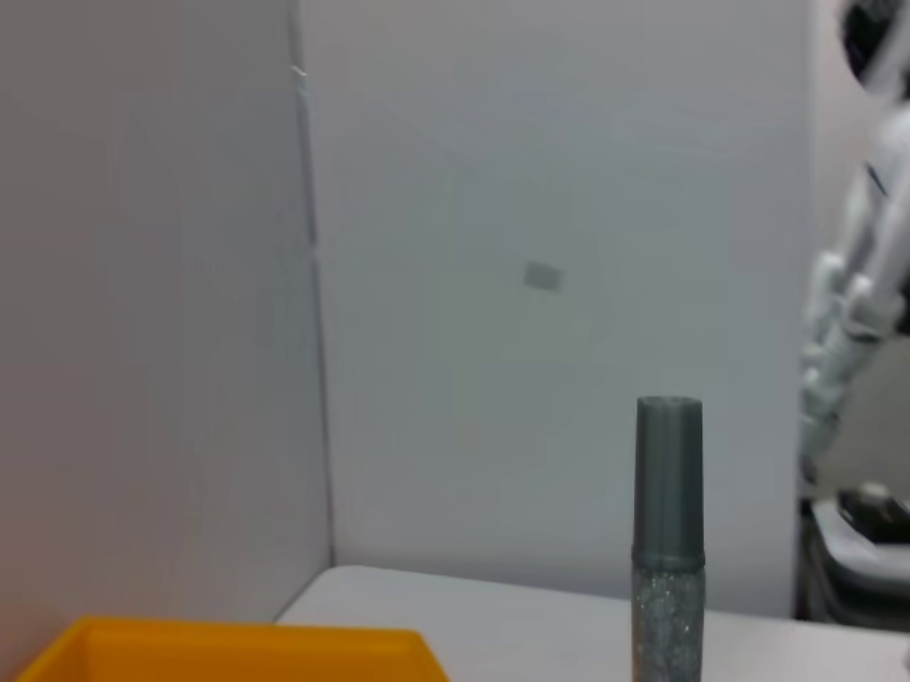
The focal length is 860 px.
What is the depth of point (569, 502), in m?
0.746
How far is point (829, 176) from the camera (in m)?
2.218
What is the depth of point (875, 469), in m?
2.244
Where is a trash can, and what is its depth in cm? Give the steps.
Location: (226, 650)
Opposite edges: (47, 649), (428, 649)
Apparent span = 428 - 47 = 381 px
Physical span ≈ 19.0 cm
Distance = focal length · physical span / apparent span = 860 · 19.0 / 381 = 42.9 cm
